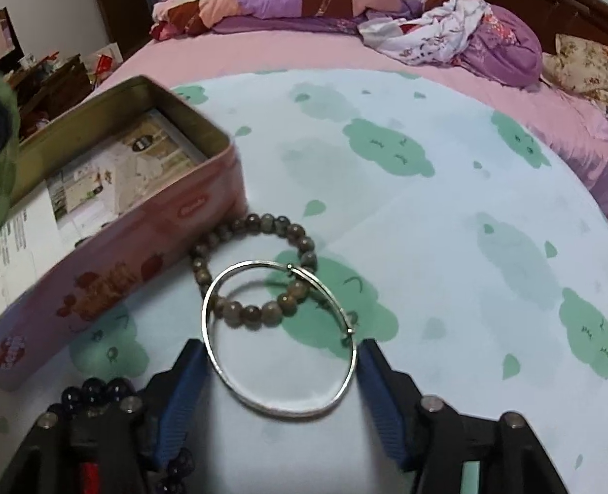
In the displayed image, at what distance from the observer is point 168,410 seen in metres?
0.069

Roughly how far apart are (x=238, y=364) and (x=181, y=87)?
0.267m

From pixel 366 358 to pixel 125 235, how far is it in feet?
0.357

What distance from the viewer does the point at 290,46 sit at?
0.693 metres

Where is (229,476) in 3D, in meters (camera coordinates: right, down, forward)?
(-0.027, 0.088, 0.089)

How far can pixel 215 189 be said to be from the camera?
0.438 feet

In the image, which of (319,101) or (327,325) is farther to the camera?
(319,101)

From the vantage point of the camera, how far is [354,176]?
175 mm

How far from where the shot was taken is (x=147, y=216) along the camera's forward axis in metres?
0.115

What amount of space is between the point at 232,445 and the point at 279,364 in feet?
0.128

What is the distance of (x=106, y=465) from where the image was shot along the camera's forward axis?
0.043 m

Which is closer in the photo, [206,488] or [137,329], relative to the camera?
[206,488]

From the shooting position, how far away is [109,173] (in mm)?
179

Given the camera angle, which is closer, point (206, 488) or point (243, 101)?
point (206, 488)

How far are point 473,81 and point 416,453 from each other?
879mm

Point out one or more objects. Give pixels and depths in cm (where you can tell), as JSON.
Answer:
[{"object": "brown bead bracelet", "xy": [255, 272]}, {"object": "tin", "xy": [139, 233], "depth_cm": 11.6}, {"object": "silver bangle", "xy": [280, 339]}]

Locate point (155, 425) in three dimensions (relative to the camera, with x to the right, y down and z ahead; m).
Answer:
(-0.038, 0.046, 0.062)

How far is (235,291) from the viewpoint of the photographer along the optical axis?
5.37 inches
